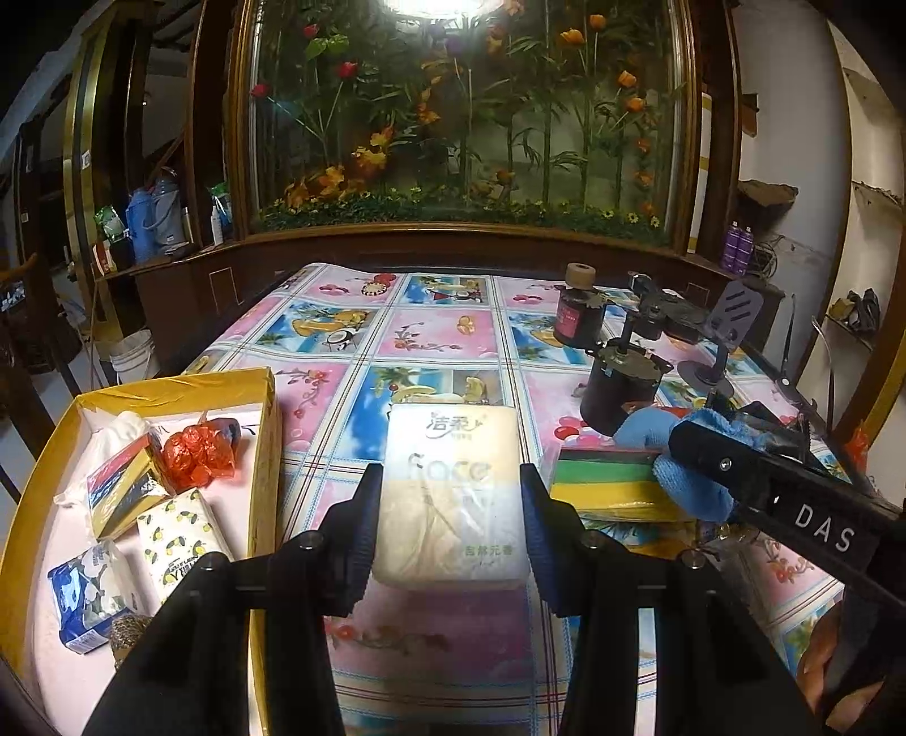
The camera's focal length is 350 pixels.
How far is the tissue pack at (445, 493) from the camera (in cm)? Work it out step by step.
Real size ≈ 4.5 cm
Edges: (381, 496), (520, 491)
Apparent size = √((520 − 381)² + (496 − 491)²) = 139 px
Distance = focal length × real size ÷ apparent size = 350 × 4.5 ÷ 139 = 11.3 cm
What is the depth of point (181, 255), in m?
1.054
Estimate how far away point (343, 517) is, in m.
0.089
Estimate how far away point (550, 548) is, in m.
0.078
